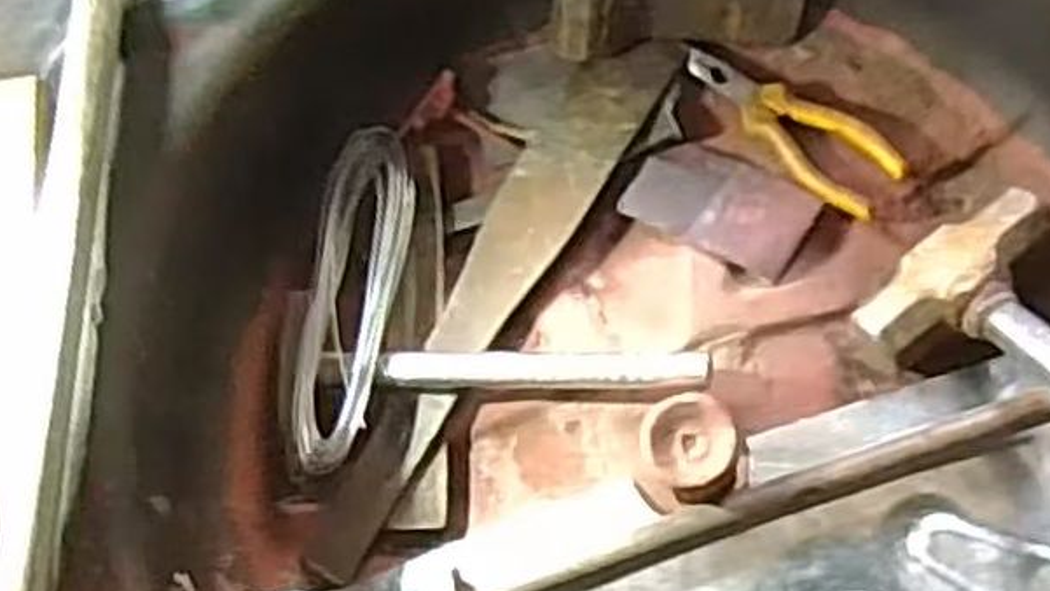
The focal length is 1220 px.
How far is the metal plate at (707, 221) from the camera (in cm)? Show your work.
Opposite edges: (639, 167), (805, 246)
Actual size parallel to the image plane ≈ 11.8 cm
Apparent size = sqrt((805 - 639)^2 + (246 - 167)^2) = 184 px
Distance = focal length * actual size / apparent size = 1220 * 11.8 / 184 = 78.2 cm
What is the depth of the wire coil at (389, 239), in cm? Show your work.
Opposite edges: (385, 128), (319, 480)
Actual size parallel to the image plane ≈ 22.8 cm
Apparent size = sqrt((385 - 319)^2 + (480 - 128)^2) = 358 px
Distance = focal length * actual size / apparent size = 1220 * 22.8 / 358 = 77.7 cm
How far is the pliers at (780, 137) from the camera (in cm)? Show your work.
Opposite edges: (686, 55), (875, 208)
Actual size parallel to the image plane ≈ 15.6 cm
Apparent size = sqrt((875 - 686)^2 + (208 - 55)^2) = 243 px
Distance = focal length * actual size / apparent size = 1220 * 15.6 / 243 = 78.3 cm
